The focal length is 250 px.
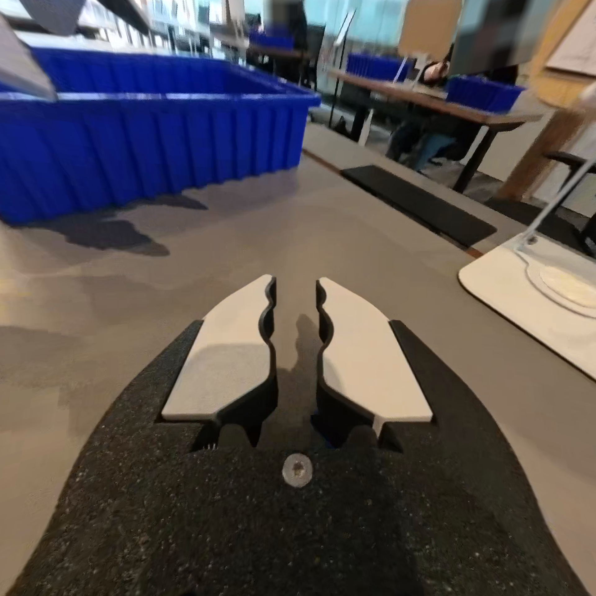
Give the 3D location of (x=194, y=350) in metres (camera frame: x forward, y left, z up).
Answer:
(0.080, 0.033, -0.017)

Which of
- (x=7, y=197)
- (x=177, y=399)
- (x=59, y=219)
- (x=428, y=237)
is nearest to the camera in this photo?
(x=177, y=399)

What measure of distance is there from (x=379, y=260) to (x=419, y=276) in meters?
0.046

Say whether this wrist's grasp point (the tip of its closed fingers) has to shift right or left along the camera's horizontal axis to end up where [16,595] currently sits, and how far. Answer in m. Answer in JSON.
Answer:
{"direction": "left", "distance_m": 0.042}

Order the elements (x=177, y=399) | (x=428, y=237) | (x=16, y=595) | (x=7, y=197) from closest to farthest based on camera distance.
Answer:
(x=16, y=595), (x=177, y=399), (x=7, y=197), (x=428, y=237)

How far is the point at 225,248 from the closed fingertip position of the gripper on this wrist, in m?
0.146

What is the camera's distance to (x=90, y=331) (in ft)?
0.583

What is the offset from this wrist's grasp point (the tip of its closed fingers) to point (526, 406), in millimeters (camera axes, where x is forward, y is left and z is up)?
(40, -168, -90)

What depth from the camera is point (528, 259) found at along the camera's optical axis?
31.1 cm

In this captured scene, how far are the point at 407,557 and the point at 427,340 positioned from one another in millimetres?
199

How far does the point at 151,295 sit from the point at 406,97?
1818 mm

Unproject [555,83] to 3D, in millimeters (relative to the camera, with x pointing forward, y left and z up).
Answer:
(227, -234, 195)

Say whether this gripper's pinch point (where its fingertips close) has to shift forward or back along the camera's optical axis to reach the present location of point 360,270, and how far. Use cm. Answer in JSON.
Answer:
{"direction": "forward", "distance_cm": 12.2}

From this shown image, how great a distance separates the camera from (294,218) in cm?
32.1

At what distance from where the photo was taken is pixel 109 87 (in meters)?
0.390

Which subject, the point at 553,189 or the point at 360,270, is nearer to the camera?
the point at 360,270

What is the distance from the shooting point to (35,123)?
0.205 meters

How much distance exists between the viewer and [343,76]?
1.696m

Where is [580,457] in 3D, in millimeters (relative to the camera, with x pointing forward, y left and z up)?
(164, -185, -104)

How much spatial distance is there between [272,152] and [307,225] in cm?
15.6

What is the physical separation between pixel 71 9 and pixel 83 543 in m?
0.251

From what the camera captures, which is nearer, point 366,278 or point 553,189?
point 366,278

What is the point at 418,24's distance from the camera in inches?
53.67

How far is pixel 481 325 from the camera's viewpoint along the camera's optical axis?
23.3 centimetres

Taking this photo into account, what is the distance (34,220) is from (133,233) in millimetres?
95

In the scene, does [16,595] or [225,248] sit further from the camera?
[225,248]

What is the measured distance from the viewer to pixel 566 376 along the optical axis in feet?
0.679
